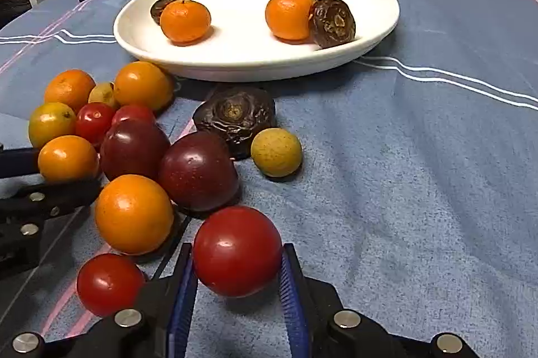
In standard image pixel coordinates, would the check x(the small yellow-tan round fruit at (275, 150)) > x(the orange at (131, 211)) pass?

Yes.

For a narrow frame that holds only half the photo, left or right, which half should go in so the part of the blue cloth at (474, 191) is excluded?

Left.

